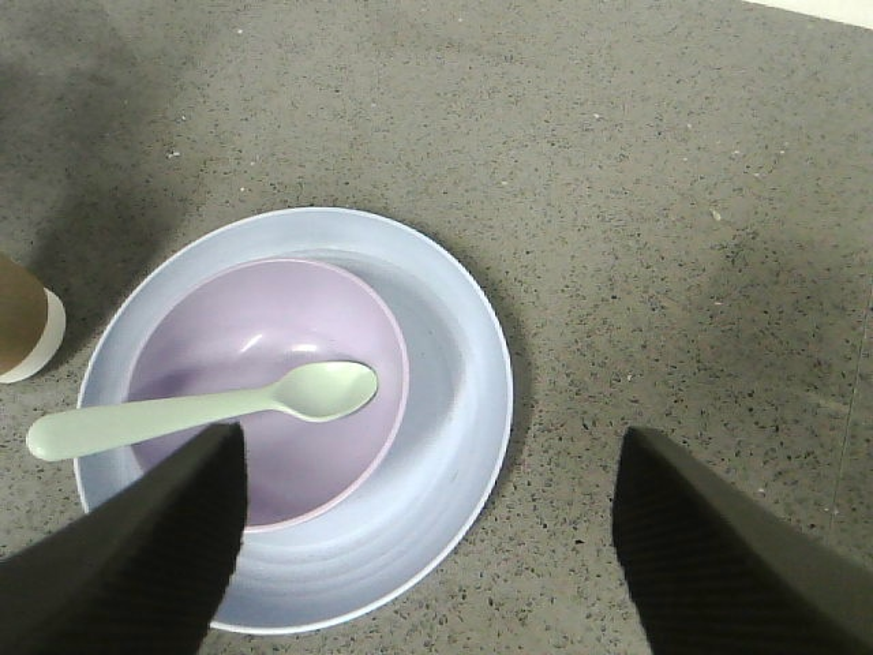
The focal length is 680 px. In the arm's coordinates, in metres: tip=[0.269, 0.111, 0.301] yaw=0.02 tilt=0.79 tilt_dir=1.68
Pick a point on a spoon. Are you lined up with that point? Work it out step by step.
Spoon: at (206, 404)
Where the gripper would land, going straight down: (469, 557)
Gap right in the picture ≈ -0.122 m
Gap up in the picture ≈ 0.063 m
Picture right, in the arm's axes = (cos(yaw), sin(yaw)) = (cos(0.02), sin(0.02)) = (1.000, 0.020)
Picture up, in the arm's axes = (-sin(yaw), cos(yaw)) = (-0.020, 1.000)
Move = gap right × picture right + gap up × picture up = -0.122 × (1.000, 0.020) + 0.063 × (-0.020, 1.000) = (-0.123, 0.061) m
Target = tip + move = (0.269, 0.111) + (-0.123, 0.061) = (0.146, 0.172) m
Length of the move = √((-0.123)² + 0.061²) = 0.137 m
Lined up (within 0.02 m)? 0.137 ≥ 0.02, so no
